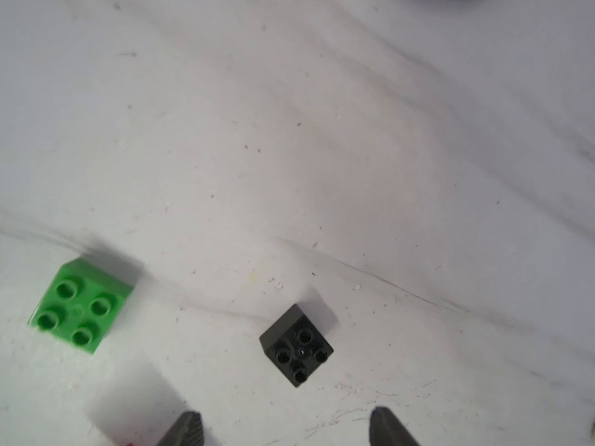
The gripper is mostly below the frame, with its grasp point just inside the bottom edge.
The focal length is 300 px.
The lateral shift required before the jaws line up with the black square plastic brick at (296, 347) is 0.6 cm right.
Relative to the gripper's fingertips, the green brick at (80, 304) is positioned 9.9 cm left, 0.3 cm up and 5.8 cm forward.
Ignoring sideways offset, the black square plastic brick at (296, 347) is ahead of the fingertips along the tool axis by 7.6 cm.
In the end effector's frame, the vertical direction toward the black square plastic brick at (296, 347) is down.
